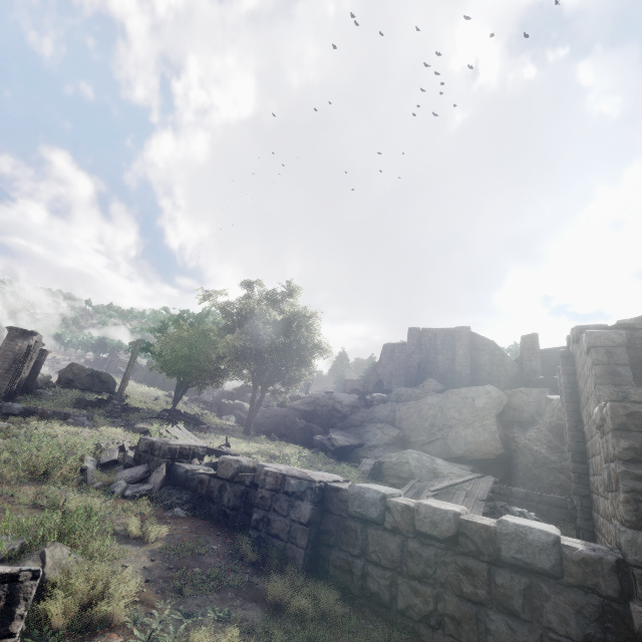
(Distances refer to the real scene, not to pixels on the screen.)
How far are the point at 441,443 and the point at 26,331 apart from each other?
26544 millimetres

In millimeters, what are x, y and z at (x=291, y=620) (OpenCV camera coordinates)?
(-376, 3804, 4078)

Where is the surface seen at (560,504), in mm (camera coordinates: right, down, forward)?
(10731, 8212, 14398)

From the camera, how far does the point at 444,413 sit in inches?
960

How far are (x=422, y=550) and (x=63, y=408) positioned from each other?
20.0 meters

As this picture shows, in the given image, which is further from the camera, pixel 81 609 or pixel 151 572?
pixel 151 572

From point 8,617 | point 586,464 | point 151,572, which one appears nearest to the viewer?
point 8,617

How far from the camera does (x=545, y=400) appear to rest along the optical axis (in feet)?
67.6

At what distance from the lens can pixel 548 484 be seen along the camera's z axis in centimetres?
1734

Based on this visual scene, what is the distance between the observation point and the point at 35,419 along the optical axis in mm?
13023

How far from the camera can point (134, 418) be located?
19516 mm

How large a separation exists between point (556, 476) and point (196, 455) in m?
18.4

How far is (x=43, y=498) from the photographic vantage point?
19.8ft

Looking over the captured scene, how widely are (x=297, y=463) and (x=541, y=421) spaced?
51.7 ft

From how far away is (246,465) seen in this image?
721 cm

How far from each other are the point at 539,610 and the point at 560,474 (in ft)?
55.9

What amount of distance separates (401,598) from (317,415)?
2981 centimetres

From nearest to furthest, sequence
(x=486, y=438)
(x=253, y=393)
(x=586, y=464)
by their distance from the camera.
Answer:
(x=586, y=464)
(x=486, y=438)
(x=253, y=393)

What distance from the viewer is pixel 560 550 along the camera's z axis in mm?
3875

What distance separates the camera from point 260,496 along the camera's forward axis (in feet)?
19.8

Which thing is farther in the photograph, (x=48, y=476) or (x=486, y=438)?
(x=486, y=438)

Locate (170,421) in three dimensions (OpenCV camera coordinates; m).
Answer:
(-10.37, 6.92, 22.05)

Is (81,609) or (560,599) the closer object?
(81,609)
